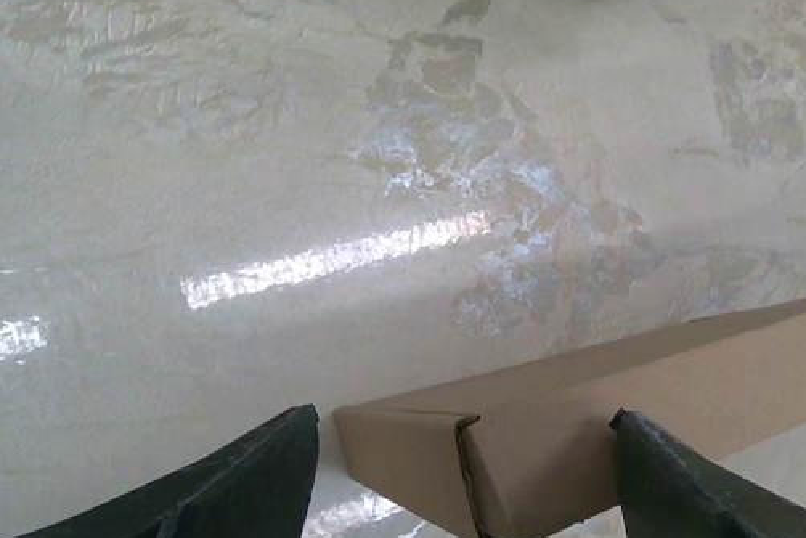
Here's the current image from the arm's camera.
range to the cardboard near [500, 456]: 14 cm
